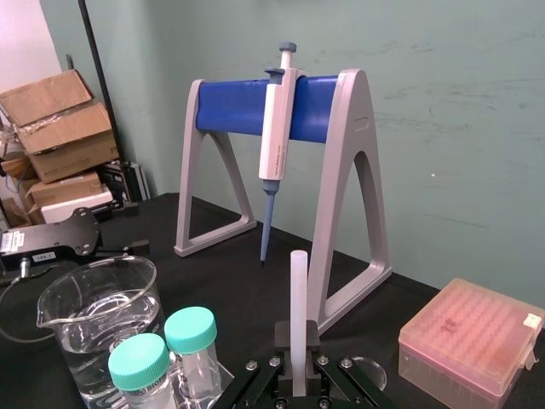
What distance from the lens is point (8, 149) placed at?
1.780 meters

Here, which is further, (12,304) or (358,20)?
(358,20)

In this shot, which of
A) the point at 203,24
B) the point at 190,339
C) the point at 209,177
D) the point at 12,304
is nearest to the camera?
the point at 190,339

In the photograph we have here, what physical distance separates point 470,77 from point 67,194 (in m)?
1.693

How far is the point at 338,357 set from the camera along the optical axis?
0.343m

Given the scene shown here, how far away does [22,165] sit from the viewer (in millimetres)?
1823

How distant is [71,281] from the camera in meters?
0.307

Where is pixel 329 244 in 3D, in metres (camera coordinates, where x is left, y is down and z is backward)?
(-0.056, 0.036, -0.349)

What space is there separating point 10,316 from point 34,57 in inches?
91.41

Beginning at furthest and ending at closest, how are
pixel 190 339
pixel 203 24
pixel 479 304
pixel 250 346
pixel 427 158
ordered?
pixel 203 24 → pixel 427 158 → pixel 250 346 → pixel 479 304 → pixel 190 339

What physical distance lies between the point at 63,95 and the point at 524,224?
1833 mm

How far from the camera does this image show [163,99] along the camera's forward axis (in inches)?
52.73

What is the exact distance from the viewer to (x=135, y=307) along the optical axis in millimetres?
274

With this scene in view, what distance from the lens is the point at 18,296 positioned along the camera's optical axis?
49.2 cm

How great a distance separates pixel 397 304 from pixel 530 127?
1.230 ft

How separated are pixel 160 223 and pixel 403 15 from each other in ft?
2.027

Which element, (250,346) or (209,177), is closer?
(250,346)

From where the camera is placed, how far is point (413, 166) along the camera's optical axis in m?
0.687

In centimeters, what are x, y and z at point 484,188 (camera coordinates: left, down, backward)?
(-37.9, -3.8, -60.3)

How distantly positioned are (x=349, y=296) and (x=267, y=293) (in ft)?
0.358

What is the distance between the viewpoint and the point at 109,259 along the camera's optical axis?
1.084 ft

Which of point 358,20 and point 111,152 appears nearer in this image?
point 358,20

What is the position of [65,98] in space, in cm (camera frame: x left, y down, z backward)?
(99.7, -52.8, -157.1)
